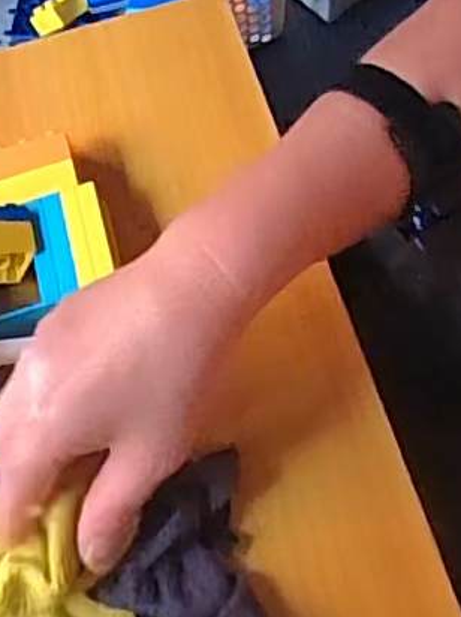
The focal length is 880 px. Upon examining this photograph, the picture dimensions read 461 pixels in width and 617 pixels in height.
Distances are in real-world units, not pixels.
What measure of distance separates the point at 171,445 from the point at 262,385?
0.325 ft

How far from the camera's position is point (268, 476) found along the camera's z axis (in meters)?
0.45

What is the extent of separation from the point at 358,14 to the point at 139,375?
0.54 m

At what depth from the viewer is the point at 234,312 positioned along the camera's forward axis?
1.242ft

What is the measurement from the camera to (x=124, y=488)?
0.39 meters

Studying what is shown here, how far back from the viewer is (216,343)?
37.8 cm

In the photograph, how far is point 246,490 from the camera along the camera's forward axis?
44.9cm

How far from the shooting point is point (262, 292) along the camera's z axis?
38.5cm

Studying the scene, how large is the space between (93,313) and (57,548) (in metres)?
0.10

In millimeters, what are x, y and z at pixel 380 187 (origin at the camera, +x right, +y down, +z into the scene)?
(70, -56, 402)

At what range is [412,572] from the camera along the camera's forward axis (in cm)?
44.4

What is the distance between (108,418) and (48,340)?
0.148ft

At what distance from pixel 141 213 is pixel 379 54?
170 millimetres

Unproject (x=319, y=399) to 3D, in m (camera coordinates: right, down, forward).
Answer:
(0.047, 0.045, 0.470)

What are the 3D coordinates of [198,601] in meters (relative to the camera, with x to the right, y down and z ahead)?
(-0.013, 0.126, 0.425)

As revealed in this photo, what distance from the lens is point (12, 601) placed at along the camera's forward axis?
41.0 centimetres

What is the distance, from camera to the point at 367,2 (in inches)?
30.91
